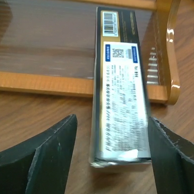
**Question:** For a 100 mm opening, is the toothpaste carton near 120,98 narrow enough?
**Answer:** Yep.

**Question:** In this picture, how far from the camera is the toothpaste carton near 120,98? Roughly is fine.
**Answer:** 166 mm.

